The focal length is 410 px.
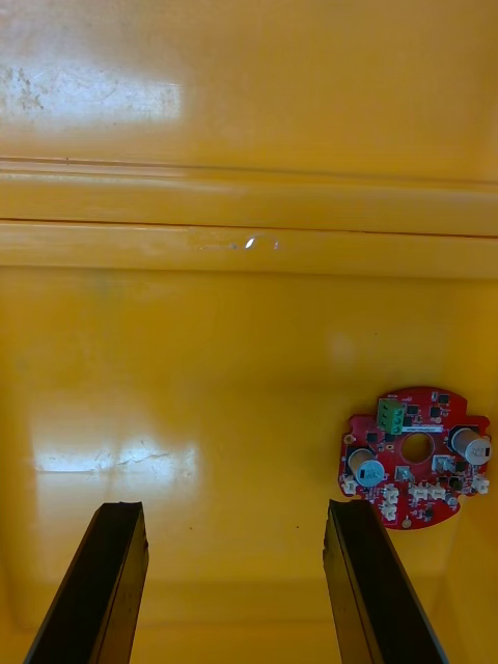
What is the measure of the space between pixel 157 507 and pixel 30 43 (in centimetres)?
25.1

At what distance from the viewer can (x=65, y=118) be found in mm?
181

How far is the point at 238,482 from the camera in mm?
250

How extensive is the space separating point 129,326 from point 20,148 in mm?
96

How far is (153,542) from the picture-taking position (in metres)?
0.262

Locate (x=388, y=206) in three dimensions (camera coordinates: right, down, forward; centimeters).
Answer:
(7.3, -5.6, 19.8)

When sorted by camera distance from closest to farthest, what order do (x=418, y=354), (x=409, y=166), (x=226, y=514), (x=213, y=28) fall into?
1. (x=213, y=28)
2. (x=409, y=166)
3. (x=418, y=354)
4. (x=226, y=514)

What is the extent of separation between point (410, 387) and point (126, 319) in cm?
16.4

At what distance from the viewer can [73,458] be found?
0.782 ft

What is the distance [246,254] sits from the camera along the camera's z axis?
0.461 feet

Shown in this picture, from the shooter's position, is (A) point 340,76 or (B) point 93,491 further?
(B) point 93,491

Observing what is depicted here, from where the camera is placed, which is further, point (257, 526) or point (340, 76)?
point (257, 526)

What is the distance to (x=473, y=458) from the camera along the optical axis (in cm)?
22.4

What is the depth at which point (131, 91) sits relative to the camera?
17.9 cm

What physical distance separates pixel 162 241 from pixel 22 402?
147 millimetres

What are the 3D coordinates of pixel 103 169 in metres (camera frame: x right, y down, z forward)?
(-0.063, -0.071, 0.189)

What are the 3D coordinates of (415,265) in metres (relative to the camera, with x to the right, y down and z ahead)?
(0.063, -0.020, 0.145)

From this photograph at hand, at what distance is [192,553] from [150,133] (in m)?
0.253

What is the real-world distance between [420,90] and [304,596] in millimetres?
320

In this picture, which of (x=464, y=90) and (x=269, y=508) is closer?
(x=464, y=90)

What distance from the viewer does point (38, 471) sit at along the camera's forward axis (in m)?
0.241

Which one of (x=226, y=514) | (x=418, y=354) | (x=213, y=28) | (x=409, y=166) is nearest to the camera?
(x=213, y=28)

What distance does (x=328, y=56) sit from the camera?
0.178 m
